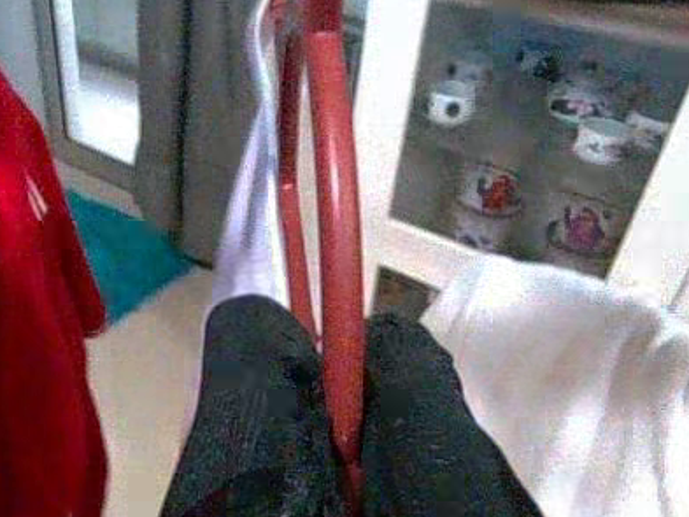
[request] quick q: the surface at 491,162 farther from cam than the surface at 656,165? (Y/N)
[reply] Y
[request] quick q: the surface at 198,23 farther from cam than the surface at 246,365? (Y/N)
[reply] Y
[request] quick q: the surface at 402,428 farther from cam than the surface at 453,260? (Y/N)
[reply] N
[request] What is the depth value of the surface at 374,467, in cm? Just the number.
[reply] 6.6
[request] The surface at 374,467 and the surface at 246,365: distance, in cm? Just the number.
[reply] 1.8
